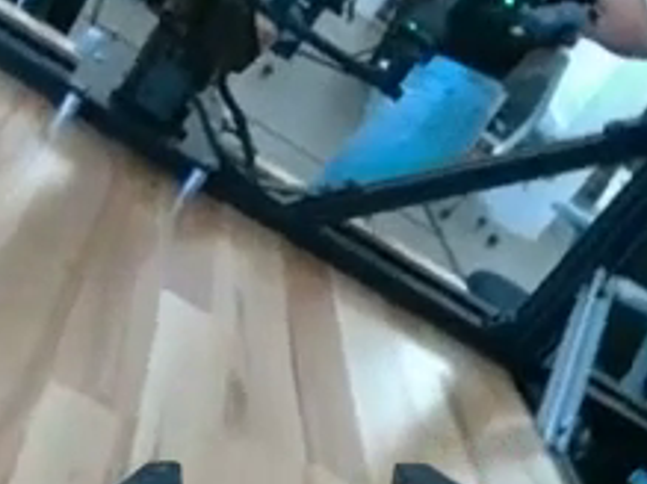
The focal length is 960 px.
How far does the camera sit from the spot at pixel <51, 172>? That's 599 millimeters.
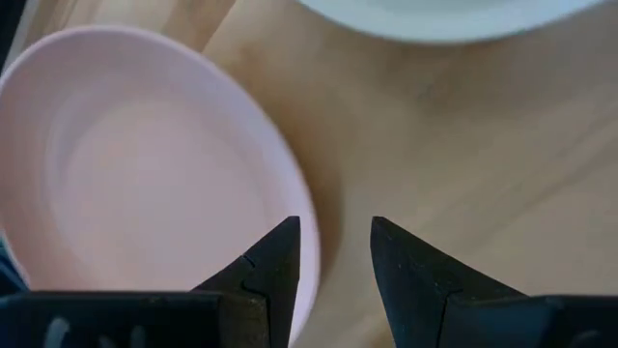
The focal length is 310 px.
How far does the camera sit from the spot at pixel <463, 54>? That's 124 millimeters.
